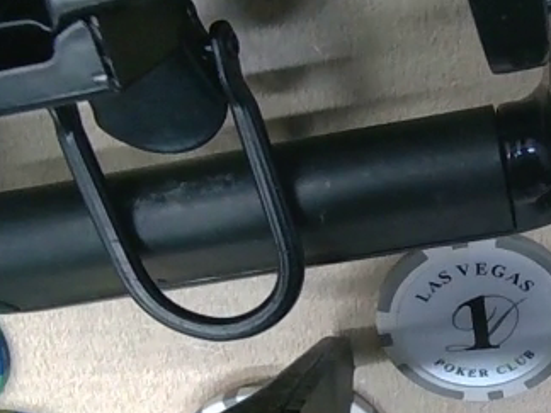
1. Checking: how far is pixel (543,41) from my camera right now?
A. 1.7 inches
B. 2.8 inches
B
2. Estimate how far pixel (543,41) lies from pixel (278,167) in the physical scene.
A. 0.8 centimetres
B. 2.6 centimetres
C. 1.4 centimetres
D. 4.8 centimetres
D
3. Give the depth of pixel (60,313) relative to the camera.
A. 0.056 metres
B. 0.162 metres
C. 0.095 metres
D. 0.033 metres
B
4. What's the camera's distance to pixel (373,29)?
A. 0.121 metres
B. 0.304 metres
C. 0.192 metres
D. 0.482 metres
A
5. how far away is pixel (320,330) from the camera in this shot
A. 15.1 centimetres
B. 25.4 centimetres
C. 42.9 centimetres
A
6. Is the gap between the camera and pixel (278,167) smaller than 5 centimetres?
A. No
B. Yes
A
